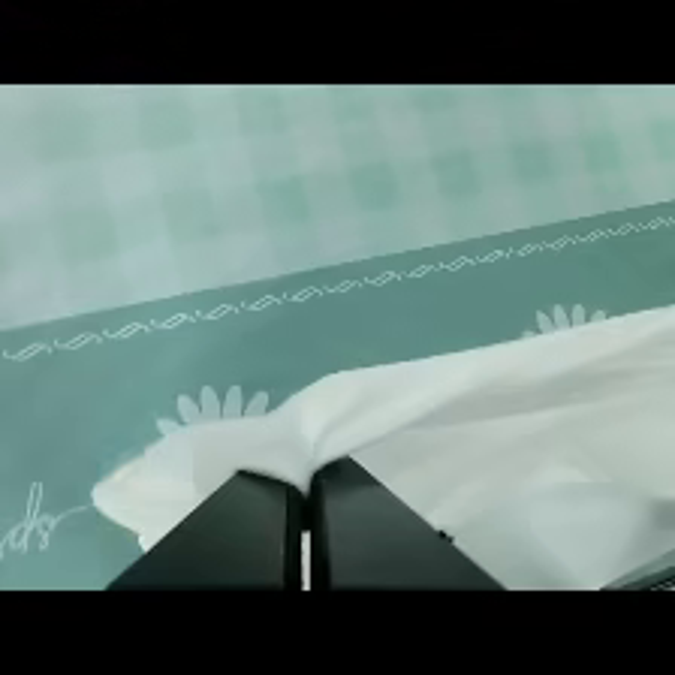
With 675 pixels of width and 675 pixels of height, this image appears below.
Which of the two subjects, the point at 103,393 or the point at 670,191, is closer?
the point at 103,393

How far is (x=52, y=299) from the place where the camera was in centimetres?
51.7

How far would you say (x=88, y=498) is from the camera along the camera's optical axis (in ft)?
1.63

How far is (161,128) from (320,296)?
0.18m

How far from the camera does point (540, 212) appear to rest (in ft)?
2.08

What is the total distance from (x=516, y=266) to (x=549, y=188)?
3.27 inches

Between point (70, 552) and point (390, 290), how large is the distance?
306mm

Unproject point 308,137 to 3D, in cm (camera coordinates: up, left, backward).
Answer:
(17.3, 0.4, -59.0)

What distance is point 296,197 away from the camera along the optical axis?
579 mm

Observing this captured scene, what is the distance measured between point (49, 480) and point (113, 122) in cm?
27.2

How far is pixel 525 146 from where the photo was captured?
2.099ft

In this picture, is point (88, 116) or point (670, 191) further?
point (670, 191)

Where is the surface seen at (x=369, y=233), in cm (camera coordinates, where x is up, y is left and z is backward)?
(9.4, -4.5, -58.8)

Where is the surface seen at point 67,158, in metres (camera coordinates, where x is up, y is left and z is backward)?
(0.143, 0.184, -0.540)

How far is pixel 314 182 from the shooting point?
0.58 meters

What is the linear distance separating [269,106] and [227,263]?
0.455 ft

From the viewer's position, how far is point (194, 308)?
1.774 feet

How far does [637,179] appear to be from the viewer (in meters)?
0.67

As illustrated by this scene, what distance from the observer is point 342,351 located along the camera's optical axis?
1.846 ft

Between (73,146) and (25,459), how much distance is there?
0.23 m
